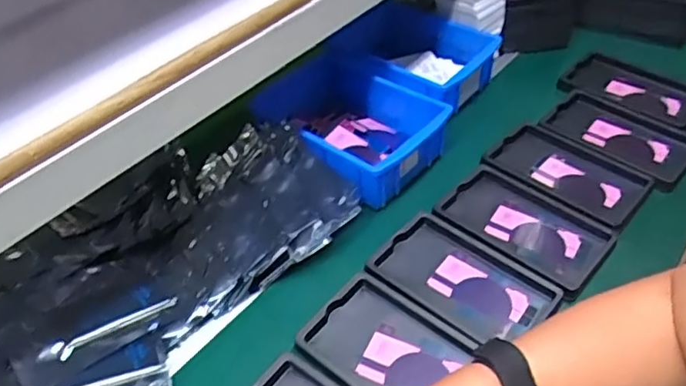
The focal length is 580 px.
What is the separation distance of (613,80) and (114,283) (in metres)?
0.624

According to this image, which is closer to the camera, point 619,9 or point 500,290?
point 500,290

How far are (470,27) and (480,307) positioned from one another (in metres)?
0.387

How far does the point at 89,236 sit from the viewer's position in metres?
0.574

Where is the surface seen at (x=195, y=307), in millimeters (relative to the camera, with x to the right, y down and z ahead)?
(-131, 102, 524)

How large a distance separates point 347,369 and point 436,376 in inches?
2.90

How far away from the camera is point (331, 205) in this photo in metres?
0.568

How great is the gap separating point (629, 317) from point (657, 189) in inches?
10.92

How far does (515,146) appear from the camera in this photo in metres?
0.656

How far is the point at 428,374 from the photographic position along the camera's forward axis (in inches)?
18.82

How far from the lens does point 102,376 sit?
1.533 ft

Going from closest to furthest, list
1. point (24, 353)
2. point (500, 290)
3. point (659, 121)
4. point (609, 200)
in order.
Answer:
point (24, 353) < point (500, 290) < point (609, 200) < point (659, 121)

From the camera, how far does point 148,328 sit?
1.655ft

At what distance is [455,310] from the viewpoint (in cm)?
51.4

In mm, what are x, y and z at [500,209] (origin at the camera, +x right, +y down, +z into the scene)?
(162, 18, 595)

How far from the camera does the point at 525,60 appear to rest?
791 millimetres

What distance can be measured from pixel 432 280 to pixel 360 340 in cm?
9.0

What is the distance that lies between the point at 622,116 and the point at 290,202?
41.8cm

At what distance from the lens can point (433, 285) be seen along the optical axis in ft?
1.769

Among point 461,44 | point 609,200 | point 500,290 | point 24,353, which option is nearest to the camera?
point 24,353

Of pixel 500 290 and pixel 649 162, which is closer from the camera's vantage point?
pixel 500 290

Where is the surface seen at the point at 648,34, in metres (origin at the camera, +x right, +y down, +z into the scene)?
(0.430, -0.223, 0.809)

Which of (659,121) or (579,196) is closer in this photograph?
(579,196)
